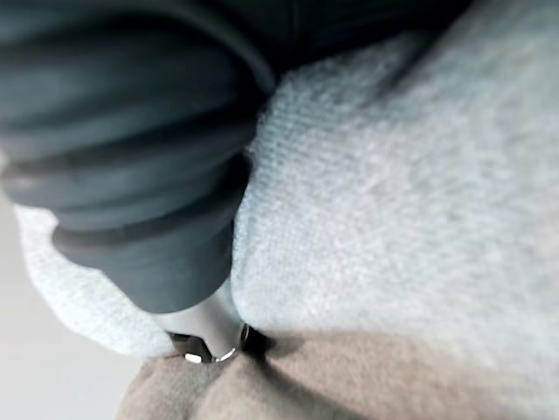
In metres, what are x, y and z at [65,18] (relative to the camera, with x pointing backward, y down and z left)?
(-0.037, -0.029, 0.030)

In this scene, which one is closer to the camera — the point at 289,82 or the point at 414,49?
the point at 414,49

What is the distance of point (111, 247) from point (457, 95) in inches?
4.09

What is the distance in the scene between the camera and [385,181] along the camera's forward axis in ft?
0.284

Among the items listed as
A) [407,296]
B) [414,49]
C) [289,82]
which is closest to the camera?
[414,49]

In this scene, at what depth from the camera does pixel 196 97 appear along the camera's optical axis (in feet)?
0.164

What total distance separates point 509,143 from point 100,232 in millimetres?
111

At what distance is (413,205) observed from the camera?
3.37 inches

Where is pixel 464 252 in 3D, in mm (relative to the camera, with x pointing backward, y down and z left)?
(-82, 10, -59)

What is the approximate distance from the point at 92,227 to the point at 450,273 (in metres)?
0.102

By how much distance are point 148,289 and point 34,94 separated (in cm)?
7.4

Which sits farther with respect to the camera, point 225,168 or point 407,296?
point 407,296

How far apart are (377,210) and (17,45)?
9.2cm

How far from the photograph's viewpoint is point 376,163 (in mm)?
88

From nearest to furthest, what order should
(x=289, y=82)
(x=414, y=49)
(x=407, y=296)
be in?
1. (x=414, y=49)
2. (x=289, y=82)
3. (x=407, y=296)

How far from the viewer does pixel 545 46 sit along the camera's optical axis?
5.0 centimetres

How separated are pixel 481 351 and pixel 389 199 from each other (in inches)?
2.15

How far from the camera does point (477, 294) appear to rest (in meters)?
0.081

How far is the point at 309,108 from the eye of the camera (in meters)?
0.081

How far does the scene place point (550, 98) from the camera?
57 millimetres

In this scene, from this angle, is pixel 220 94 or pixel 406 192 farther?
pixel 406 192

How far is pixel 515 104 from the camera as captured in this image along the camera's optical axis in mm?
69

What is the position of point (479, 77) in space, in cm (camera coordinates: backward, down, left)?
(-7.4, -4.0, -5.8)
